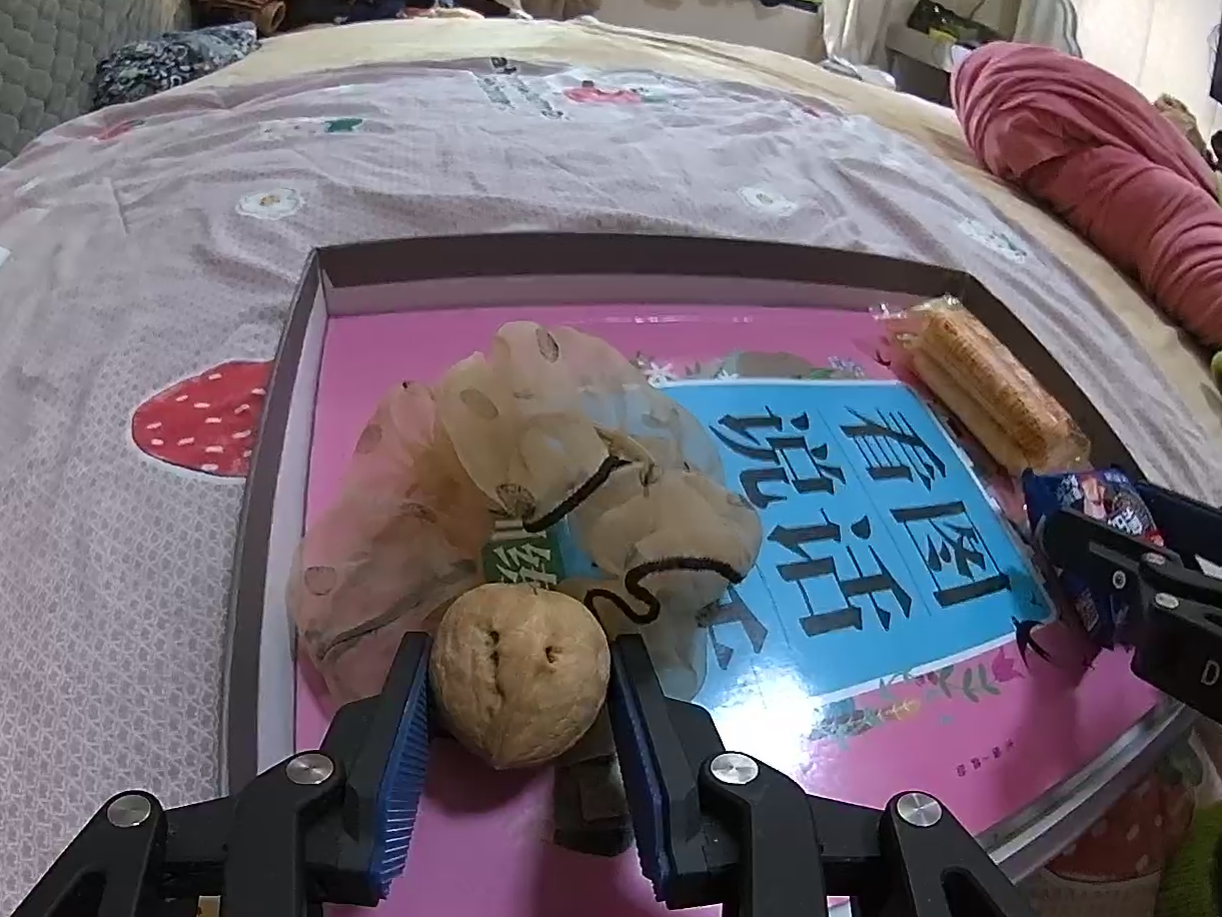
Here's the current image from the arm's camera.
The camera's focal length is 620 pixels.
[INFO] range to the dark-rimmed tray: 22.0 centimeters
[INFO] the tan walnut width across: 3.1 centimeters
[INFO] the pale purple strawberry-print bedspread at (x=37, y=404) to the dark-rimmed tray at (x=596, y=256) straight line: 22.2 centimeters
